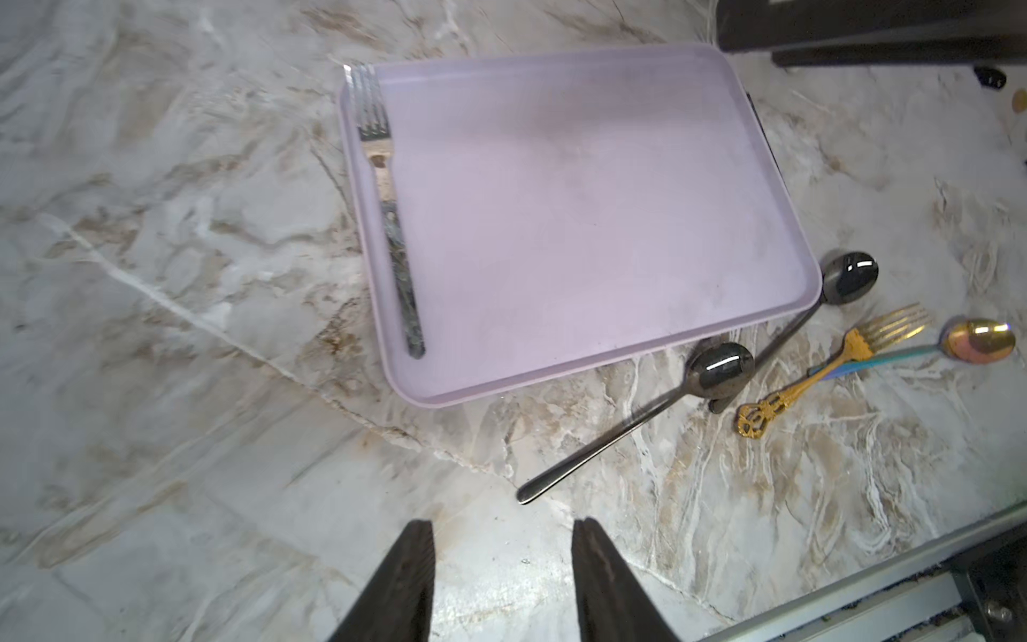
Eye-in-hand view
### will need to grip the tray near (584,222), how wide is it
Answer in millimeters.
About 261 millimeters.

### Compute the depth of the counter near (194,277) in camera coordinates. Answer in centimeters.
I'd estimate 24.1 centimeters.

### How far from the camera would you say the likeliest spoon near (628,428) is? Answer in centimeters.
About 26.5 centimeters from the camera.

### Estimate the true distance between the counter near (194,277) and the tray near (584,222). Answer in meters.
I get 0.282 meters.

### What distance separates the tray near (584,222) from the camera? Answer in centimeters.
The camera is 29.4 centimeters from the tray near (584,222).

